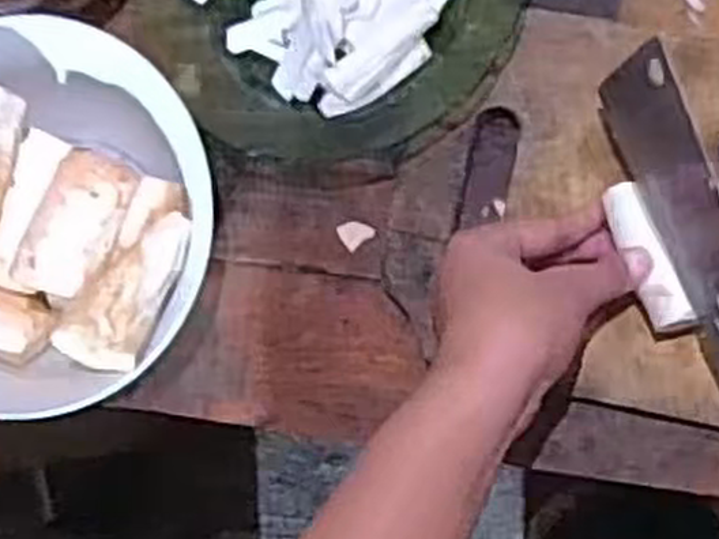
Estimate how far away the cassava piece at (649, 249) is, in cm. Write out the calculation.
Edge pixels: (612, 185), (679, 334)
Physical span ≈ 7.4 cm
Span in the image = sqrt((679 - 612)^2 + (334 - 185)^2) = 163 px
Focal length ≈ 1080 px
Depth = focal length * physical span / span in the image = 1080 * 7.4 / 163 = 49.0 cm
